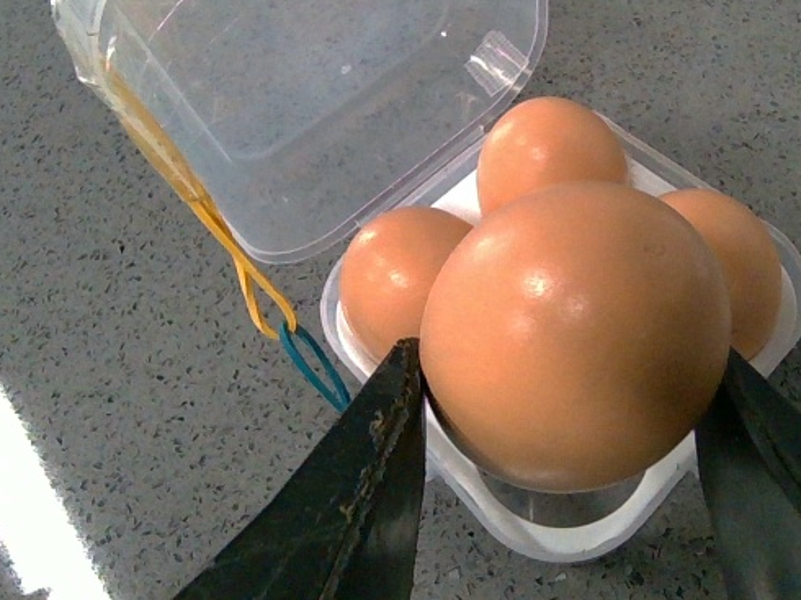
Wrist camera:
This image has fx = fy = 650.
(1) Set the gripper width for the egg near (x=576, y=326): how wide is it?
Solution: 4 centimeters.
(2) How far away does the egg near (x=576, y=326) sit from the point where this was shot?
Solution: 8 centimeters.
